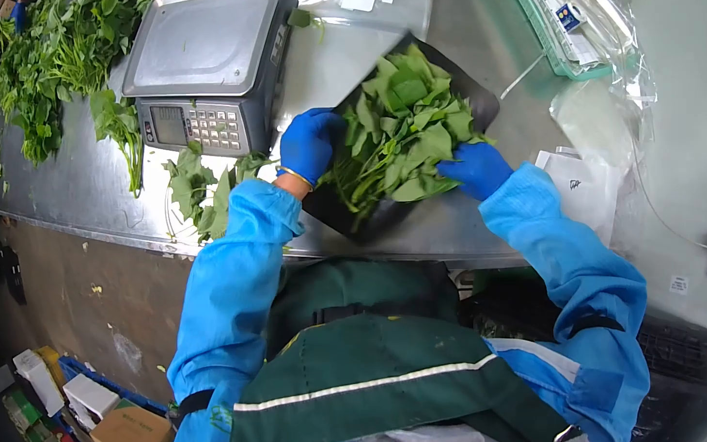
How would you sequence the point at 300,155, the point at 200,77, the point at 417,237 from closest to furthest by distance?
the point at 300,155
the point at 200,77
the point at 417,237

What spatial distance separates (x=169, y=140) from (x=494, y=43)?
2.454 ft

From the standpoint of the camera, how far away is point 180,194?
1.761 feet

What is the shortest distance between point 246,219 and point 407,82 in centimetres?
29.4

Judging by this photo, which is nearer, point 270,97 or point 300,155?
point 300,155

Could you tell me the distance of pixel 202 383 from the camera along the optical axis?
0.229 meters

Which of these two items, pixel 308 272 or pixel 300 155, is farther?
pixel 308 272

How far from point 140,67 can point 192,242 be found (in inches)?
15.24

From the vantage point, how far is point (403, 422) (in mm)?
162

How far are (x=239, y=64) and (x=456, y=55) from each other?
40.5 centimetres

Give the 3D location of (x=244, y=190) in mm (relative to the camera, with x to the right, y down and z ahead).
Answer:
(-136, -36, 352)

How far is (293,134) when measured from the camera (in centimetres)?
38.7

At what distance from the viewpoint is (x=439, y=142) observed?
15.35 inches

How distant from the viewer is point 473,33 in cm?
52.2

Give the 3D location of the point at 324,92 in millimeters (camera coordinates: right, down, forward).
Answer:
(-55, -236, 510)

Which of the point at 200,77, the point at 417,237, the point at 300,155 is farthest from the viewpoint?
the point at 417,237

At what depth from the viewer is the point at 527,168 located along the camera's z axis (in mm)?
351

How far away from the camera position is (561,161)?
1.647 ft

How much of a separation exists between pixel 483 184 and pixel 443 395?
29.8 cm

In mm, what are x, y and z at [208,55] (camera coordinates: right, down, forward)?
(-260, -281, 415)

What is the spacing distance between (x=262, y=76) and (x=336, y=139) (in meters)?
0.170

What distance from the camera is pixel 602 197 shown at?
1.571ft
